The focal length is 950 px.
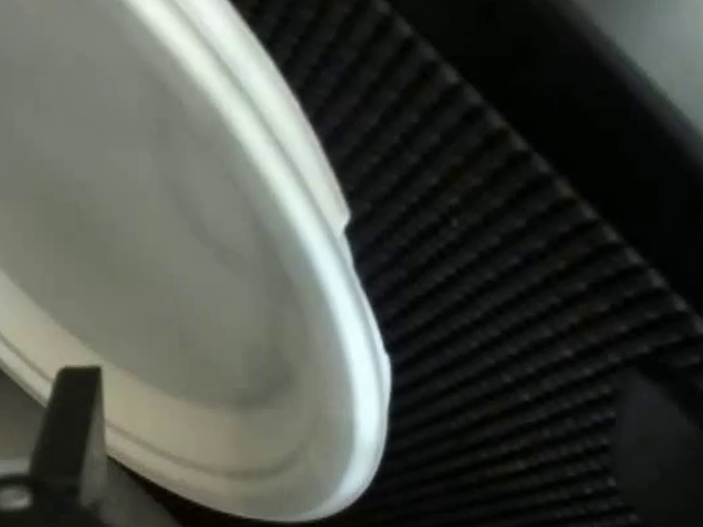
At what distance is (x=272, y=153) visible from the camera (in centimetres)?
15.9

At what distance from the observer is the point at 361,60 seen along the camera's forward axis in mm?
172

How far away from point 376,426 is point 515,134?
68 mm

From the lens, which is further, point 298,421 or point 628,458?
point 298,421

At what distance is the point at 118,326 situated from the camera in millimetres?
281

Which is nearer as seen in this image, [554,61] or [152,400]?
[554,61]

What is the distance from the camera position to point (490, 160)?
0.556ft

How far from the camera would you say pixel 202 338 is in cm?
24.9

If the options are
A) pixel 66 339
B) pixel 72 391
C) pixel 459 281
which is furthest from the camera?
pixel 66 339

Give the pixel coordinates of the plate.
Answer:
(89,131)

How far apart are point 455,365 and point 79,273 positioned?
120 mm

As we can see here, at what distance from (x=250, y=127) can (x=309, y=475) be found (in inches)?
4.09

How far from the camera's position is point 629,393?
167 millimetres

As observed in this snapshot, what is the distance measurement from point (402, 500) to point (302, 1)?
6.16 inches

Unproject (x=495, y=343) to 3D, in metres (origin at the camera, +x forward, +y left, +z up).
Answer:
(0.204, -0.029, -0.017)

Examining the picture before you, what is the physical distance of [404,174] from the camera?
18.7cm

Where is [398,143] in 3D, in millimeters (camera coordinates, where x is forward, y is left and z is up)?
(182, -8, 22)

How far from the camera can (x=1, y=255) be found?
0.30m

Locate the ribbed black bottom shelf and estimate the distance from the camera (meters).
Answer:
[504, 313], 0.196 meters
